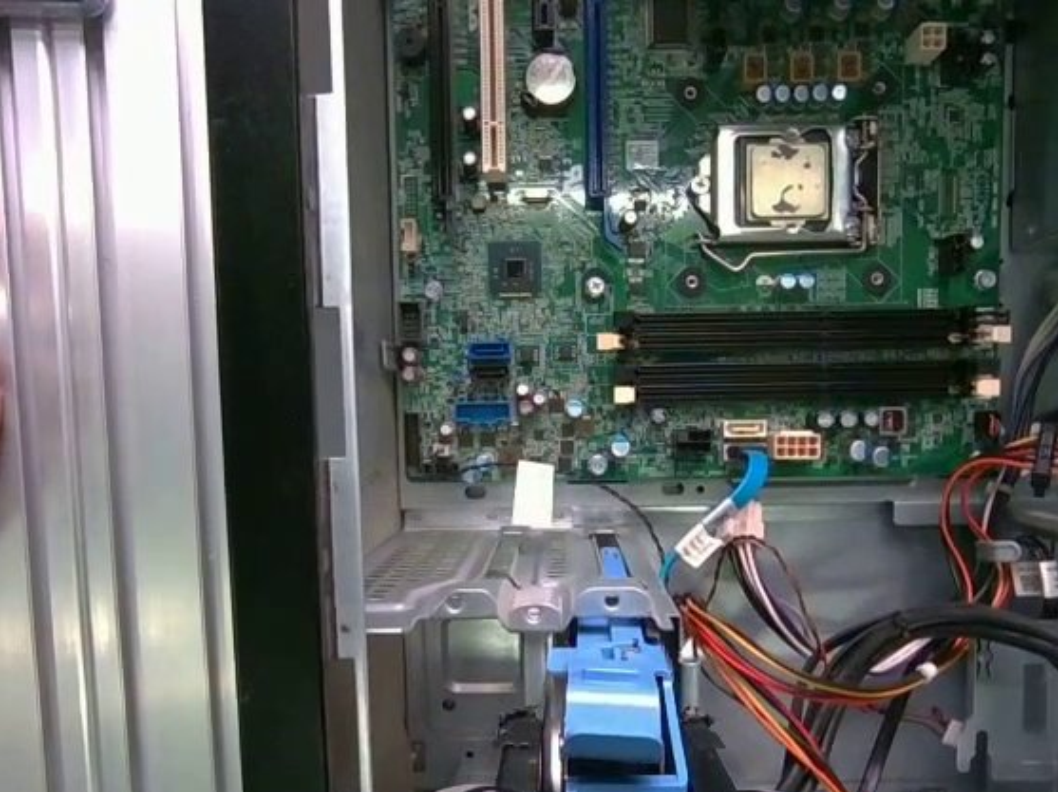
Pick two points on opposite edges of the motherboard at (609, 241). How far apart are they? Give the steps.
Real span ≈ 24.4 cm
Endpoints: (397, 241), (1000, 241)
Span in pixels = 1000 - 397 = 603 px
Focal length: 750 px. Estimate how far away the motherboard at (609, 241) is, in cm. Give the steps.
Distance = focal length × real span / span in pixels = 750 × 24.4 / 603 = 30.3 cm
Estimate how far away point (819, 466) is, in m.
0.309
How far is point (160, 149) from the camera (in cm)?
32.4
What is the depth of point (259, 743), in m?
0.161
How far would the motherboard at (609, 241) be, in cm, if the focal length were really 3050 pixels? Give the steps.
Distance = focal length × real span / span in pixels = 3050 × 24.4 / 603 = 123.4 cm
